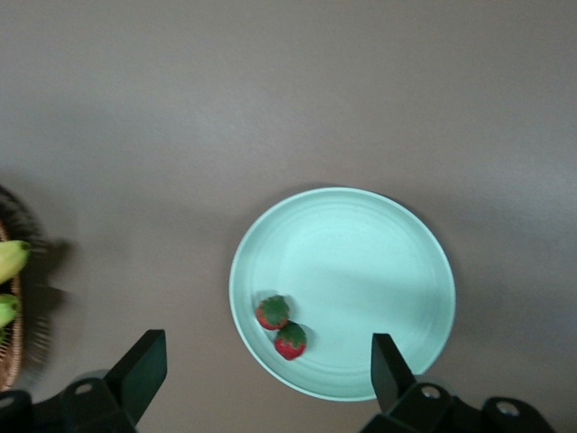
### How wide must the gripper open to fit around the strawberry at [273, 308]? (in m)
0.031 m

